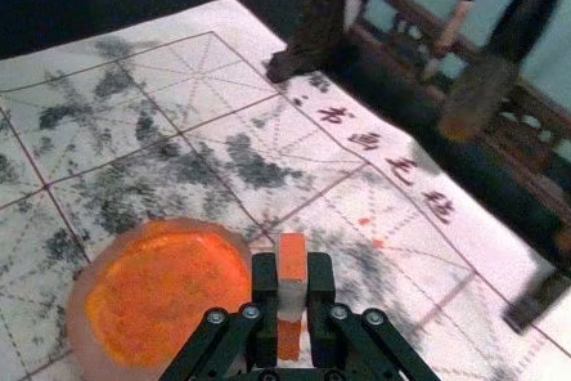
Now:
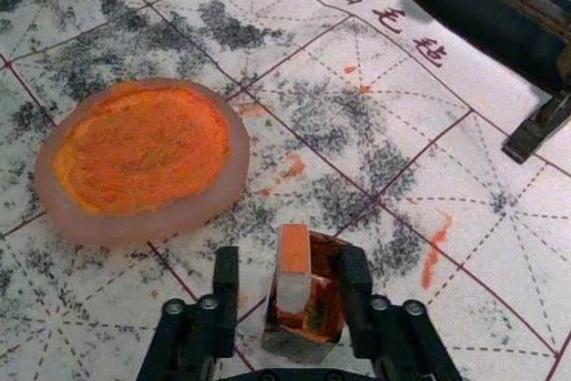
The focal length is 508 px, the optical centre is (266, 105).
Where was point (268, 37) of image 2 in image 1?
[288, 178]
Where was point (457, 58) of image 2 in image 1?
[463, 215]
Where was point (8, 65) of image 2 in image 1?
[46, 187]
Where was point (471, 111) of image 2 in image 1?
[475, 274]
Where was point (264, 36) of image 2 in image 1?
[285, 176]
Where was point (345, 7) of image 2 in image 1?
[361, 152]
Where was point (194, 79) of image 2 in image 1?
[219, 218]
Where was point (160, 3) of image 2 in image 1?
[190, 132]
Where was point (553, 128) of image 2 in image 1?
[552, 300]
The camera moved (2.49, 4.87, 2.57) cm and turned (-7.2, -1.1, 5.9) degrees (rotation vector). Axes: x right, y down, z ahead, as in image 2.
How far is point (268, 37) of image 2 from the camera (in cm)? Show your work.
Match in image 1: (288, 178)
Lens distortion: small
Corrected for the turn = (288, 178) rotated by (7.2, 1.1, -5.9) degrees = (302, 111)
Parallax in y = 111 - 37 = 74 px
Pixels from centre = 111 - 105 = 6 px
Depth = (focal length * move down - pixels from centre * move ahead) / parallax = (508 * 4.87 - 6 * 2.57) / 74 = (2473.96 - 15.42) / 74 = 2458.54 / 74 = 33.2 cm
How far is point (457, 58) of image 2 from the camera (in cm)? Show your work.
Match in image 1: (463, 215)
Lens distortion: small
Corrected for the turn = (463, 215) rotated by (7.2, 1.1, -5.9) degrees = (478, 129)
Parallax in y = 129 - 58 = 71 px
Pixels from centre = 129 - 105 = 24 px
Depth = (focal length * move down - pixels from centre * move ahead) / parallax = (508 * 4.87 - 24 * 2.57) / 71 = (2473.96 - 61.68) / 71 = 2412.28 / 71 = 34.0 cm
